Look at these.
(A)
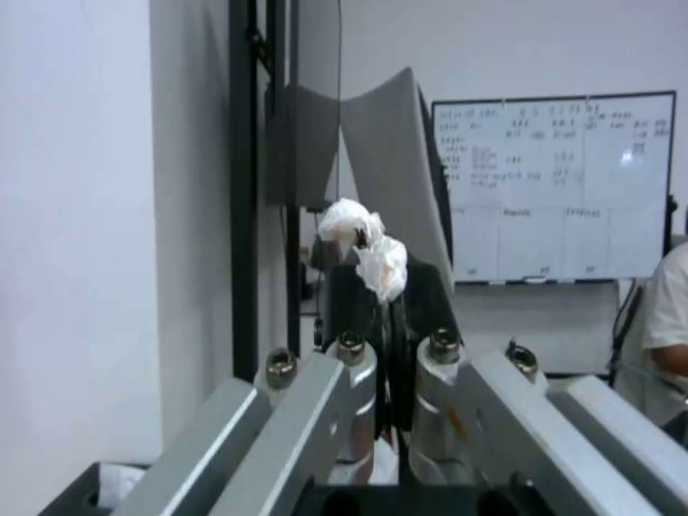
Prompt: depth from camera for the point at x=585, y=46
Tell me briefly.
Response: Around 2.34 m.

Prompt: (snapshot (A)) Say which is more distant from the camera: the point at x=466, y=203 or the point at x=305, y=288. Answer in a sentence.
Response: That would be the point at x=466, y=203.

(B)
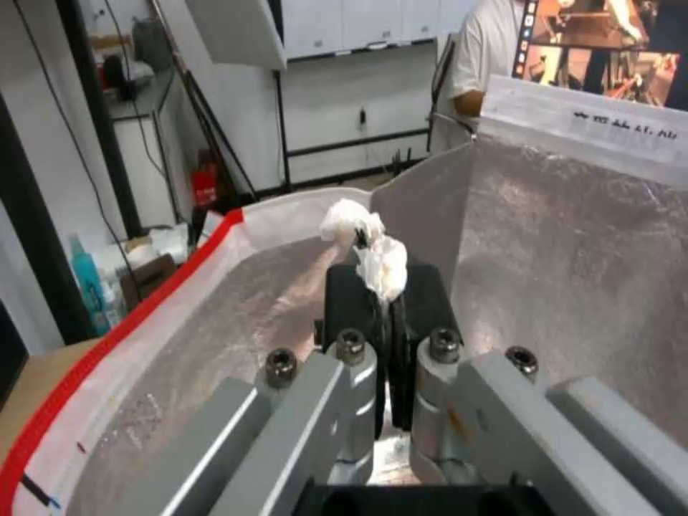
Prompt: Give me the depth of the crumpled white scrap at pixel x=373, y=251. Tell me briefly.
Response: 0.12 m from the camera.

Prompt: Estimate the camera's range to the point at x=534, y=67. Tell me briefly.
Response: 1.11 m, roughly.

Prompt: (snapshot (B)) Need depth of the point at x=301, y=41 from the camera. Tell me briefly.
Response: Roughly 2.33 m from the viewpoint.

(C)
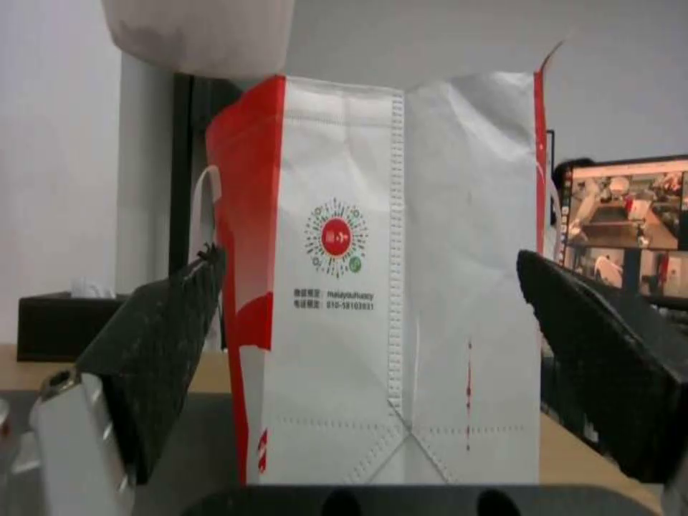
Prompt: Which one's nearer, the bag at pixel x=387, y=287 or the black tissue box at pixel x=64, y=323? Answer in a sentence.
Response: The bag sits closer.

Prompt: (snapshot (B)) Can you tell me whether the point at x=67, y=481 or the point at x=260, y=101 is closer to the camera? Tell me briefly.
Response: Closer: the point at x=67, y=481

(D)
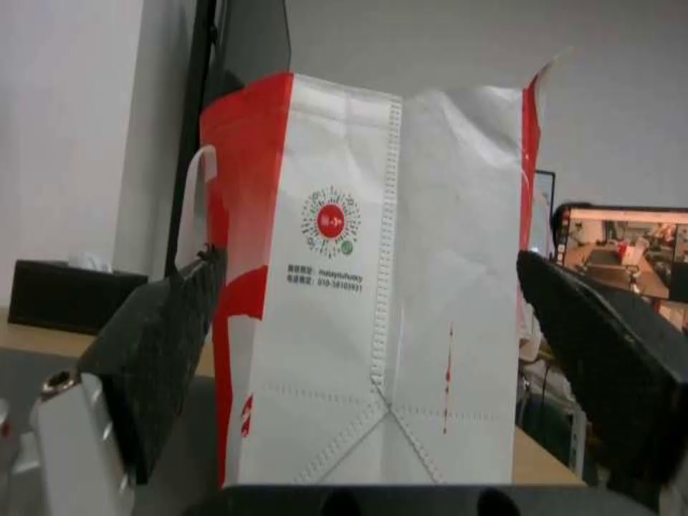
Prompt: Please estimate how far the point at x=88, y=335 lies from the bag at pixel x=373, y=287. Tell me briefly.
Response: Roughly 0.70 m.

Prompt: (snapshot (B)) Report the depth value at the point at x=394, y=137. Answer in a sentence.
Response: The depth is 3.04 m.

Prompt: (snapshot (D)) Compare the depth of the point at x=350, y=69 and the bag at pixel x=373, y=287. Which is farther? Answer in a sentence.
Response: The point at x=350, y=69 is deeper.

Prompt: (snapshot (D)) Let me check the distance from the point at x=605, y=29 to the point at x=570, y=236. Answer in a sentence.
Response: They're about 2.72 m apart.

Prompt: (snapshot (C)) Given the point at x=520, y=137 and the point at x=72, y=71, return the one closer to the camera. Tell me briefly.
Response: The point at x=520, y=137, by the look of it.

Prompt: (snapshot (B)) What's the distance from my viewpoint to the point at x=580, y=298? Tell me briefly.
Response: Roughly 0.27 m.

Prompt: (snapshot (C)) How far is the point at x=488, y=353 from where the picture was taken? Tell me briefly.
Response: 0.25 m or so.

